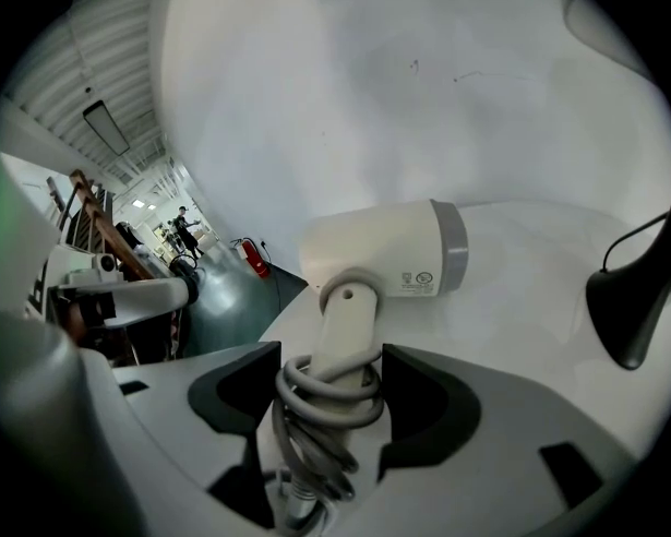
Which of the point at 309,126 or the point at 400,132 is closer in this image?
the point at 400,132

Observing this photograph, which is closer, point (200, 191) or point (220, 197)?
point (220, 197)

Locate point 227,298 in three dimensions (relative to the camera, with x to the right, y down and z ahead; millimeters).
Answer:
(-1303, 370, 1768)

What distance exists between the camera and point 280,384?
0.233 feet

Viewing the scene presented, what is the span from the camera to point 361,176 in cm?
37.1

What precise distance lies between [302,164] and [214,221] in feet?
8.50

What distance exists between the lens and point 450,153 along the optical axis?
0.22m

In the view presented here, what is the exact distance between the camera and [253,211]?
0.95 meters

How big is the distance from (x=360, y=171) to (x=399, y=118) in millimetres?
155

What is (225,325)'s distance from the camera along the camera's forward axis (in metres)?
1.45

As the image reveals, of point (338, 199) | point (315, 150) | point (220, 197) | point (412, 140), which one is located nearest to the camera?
point (412, 140)

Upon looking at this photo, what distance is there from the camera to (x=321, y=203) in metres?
0.53

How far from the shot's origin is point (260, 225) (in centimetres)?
104.7

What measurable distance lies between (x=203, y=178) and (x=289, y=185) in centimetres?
146.8

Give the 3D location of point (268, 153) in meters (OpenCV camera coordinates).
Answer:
(-0.241, -0.418, 0.499)

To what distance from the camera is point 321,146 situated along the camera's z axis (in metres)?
0.37

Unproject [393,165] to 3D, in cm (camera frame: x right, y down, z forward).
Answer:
(12.3, -21.7, 30.3)

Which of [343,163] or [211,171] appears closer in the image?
[343,163]

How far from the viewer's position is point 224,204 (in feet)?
4.29

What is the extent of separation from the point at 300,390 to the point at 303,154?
1.758 feet

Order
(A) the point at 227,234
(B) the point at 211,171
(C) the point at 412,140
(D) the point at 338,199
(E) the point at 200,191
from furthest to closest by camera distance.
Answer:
1. (A) the point at 227,234
2. (E) the point at 200,191
3. (B) the point at 211,171
4. (D) the point at 338,199
5. (C) the point at 412,140

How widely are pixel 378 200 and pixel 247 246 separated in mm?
1387

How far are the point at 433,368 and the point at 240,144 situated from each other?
88.8 centimetres
